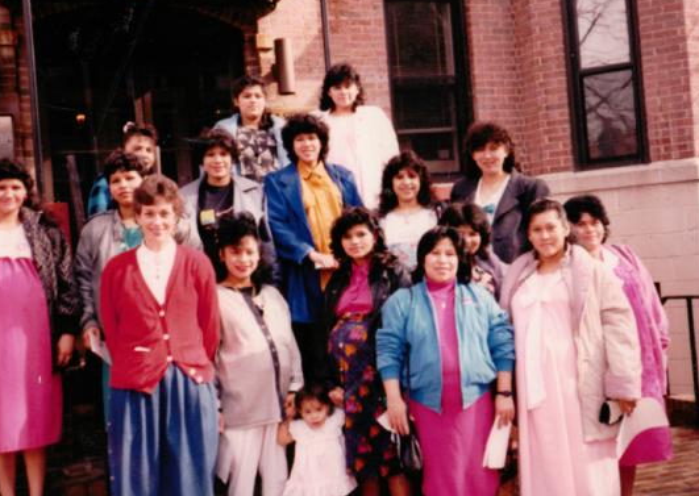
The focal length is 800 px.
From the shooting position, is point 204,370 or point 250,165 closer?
point 204,370

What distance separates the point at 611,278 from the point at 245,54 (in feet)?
15.4

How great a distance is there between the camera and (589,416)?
12.7 ft

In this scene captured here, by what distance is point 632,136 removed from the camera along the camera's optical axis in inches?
327

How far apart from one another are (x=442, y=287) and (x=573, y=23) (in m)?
5.56

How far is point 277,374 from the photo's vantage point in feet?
13.2

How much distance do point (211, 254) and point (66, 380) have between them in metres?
1.16

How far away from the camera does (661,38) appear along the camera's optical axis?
7.99 m

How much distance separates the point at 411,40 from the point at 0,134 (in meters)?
4.20

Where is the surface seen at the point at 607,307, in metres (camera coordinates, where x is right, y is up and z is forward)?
(1.27, -0.29, 3.91)

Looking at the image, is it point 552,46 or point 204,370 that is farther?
point 552,46

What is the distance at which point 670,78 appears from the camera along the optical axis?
314 inches

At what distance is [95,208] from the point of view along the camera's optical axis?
4541 mm

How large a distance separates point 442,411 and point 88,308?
1852 mm

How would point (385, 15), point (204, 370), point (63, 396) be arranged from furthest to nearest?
point (385, 15), point (63, 396), point (204, 370)

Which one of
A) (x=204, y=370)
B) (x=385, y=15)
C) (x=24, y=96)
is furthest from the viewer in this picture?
(x=385, y=15)

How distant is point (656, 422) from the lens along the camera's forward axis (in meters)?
4.03

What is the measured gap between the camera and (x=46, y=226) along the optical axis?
4127 millimetres

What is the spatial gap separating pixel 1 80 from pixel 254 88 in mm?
3076

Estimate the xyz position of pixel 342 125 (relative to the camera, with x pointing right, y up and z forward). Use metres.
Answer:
(-0.04, 0.77, 4.99)

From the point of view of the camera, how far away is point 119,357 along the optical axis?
3.65m

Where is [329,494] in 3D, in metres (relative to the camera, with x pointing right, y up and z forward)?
(-0.10, -1.22, 3.96)
